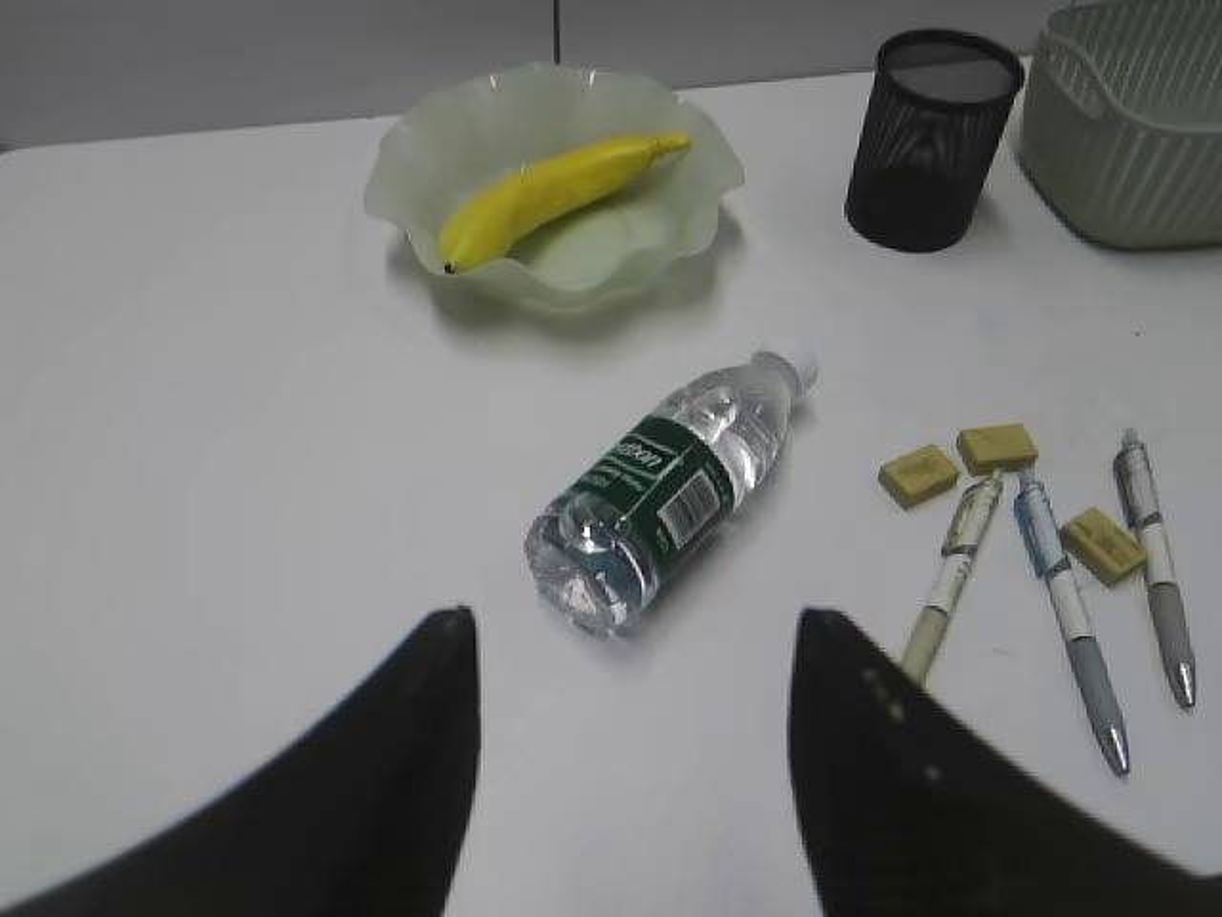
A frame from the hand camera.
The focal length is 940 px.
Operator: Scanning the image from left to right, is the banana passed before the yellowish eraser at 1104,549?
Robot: yes
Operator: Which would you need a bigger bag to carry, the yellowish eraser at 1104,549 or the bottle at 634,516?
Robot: the bottle
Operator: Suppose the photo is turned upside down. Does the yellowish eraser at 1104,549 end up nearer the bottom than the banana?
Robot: no
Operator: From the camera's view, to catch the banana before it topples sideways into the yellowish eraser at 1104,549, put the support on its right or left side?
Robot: right
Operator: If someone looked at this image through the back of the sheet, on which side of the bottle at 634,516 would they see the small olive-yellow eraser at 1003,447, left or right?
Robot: left
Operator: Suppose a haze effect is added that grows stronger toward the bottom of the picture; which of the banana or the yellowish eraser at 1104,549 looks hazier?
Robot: the yellowish eraser
